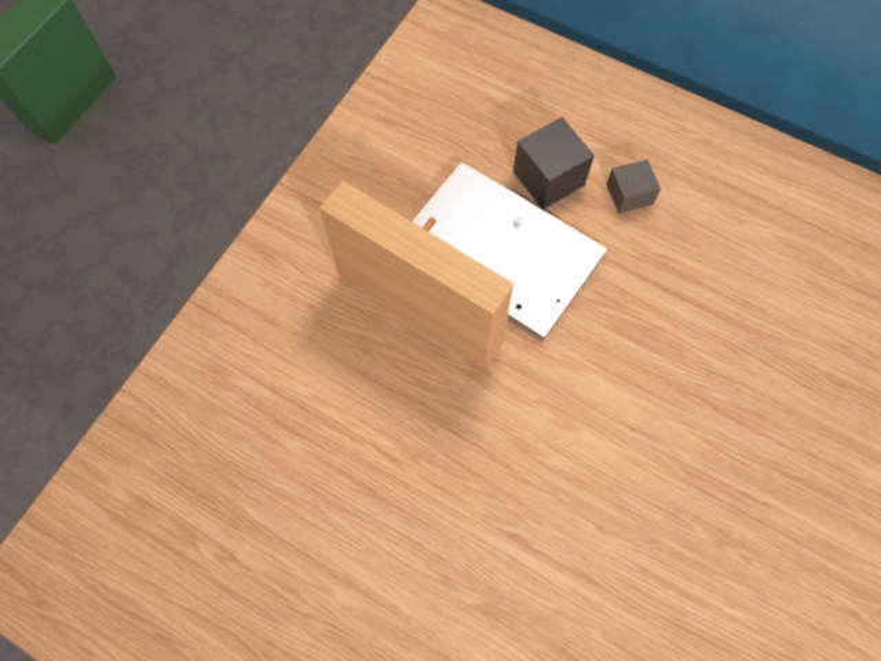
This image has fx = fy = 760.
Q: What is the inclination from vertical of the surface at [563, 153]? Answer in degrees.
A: about 90 degrees
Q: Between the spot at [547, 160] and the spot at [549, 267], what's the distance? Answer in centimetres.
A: about 12.2 cm
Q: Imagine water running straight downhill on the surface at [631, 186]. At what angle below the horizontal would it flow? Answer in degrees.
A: about 0 degrees
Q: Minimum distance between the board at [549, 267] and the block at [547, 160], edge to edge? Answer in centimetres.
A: about 1.1 cm
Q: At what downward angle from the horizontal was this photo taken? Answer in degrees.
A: about 68 degrees
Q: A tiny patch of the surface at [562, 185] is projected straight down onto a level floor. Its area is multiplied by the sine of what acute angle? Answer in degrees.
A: about 0 degrees
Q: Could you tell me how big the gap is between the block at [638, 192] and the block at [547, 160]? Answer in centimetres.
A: about 2.5 cm
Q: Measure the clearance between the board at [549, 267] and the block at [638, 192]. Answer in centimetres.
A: about 5.9 cm
